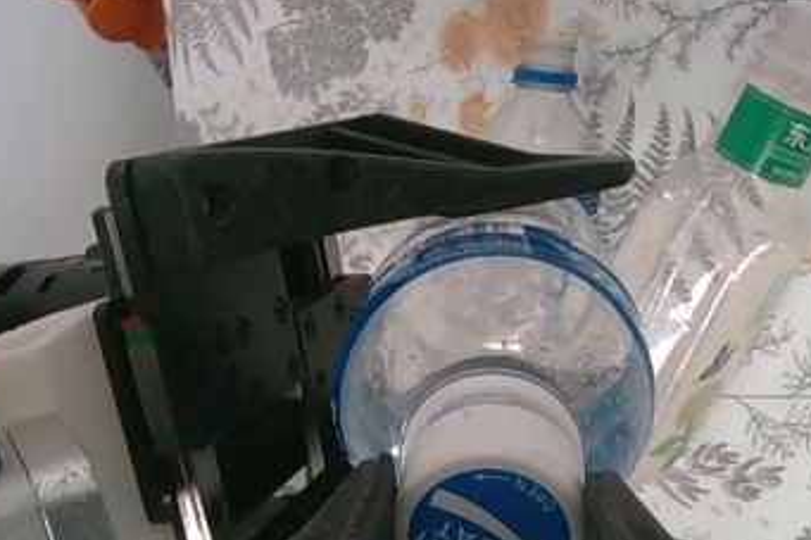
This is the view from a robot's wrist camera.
the white cap at column 493, row 457 vs the small bottle at column 709, row 248 closer to fingers: white cap
